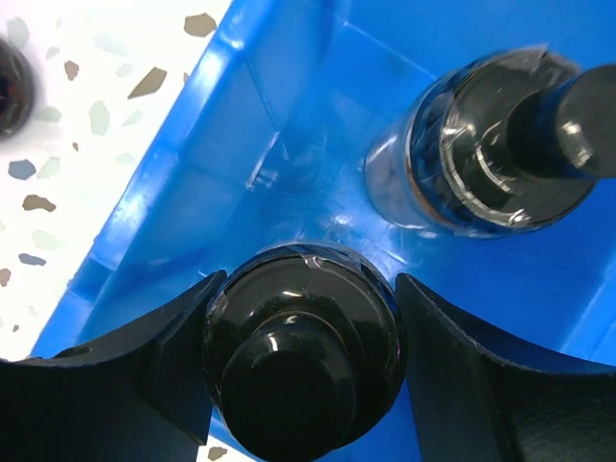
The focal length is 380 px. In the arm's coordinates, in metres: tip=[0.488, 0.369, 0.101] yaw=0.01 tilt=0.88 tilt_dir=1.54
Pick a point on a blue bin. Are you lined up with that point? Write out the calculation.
Blue bin: pixel (193, 223)
Spot straight below the gripper: (312, 282)
Offset right in the picture ≈ -0.050 m
Offset up in the picture ≈ 0.023 m
Picture right, in the arm's axes = (cos(yaw), sin(yaw)) = (cos(0.01), sin(0.01)) = (1.000, 0.010)
Picture up, in the arm's axes = (-sin(yaw), cos(yaw)) = (-0.010, 1.000)
Move = offset right × picture right + offset up × picture up = -0.050 × (1.000, 0.010) + 0.023 × (-0.010, 1.000) = (-0.050, 0.022) m
Target = tip + move = (0.488, 0.369) + (-0.050, 0.022) = (0.438, 0.391) m
Length of the move = √((-0.050)² + 0.022²) = 0.055 m
Lined up (within 0.02 m)? 0.055 ≥ 0.02, so no
